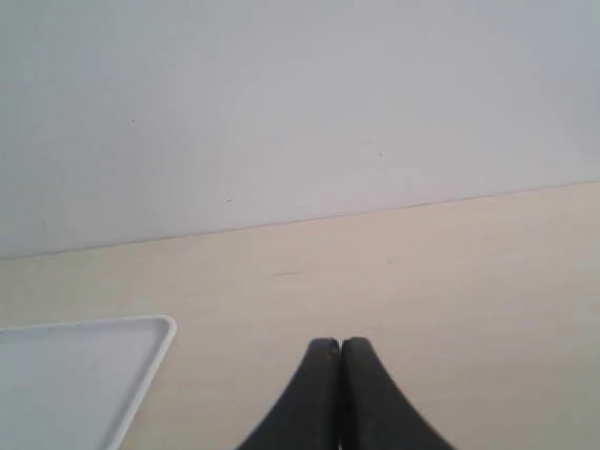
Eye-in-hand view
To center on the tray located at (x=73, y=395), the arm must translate left.
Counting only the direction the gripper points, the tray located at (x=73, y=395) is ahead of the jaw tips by 266 millimetres.
